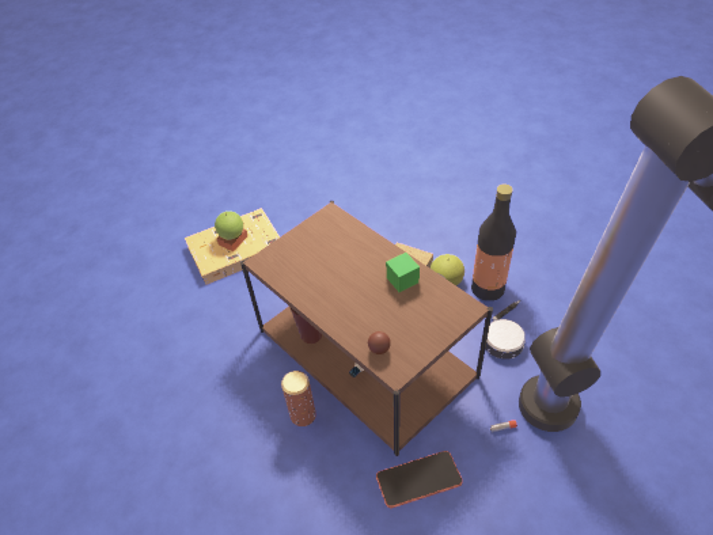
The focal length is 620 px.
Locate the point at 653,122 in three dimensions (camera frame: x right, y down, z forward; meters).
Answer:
(0.353, -0.171, 0.771)

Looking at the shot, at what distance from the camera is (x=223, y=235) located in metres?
1.498

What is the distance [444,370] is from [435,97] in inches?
39.97

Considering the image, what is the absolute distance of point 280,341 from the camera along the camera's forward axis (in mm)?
1370

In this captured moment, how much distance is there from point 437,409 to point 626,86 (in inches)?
50.39

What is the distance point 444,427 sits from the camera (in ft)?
4.043

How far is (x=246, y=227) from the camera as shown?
1593mm

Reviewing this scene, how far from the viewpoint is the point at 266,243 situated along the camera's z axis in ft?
5.085

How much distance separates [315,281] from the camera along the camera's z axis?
1197mm

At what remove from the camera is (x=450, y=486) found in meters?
1.142

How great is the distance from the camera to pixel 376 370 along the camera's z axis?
1057 mm

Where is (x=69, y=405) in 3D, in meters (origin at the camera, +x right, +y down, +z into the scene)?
(-0.621, 0.299, 1.306)

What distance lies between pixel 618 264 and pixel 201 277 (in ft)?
3.227

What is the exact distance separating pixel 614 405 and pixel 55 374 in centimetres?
119.4

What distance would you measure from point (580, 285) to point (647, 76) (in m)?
1.289

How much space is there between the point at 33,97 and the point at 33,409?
1303mm

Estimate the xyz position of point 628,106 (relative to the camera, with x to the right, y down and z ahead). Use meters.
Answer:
(0.792, -0.468, 1.894)

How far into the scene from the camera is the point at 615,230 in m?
0.883
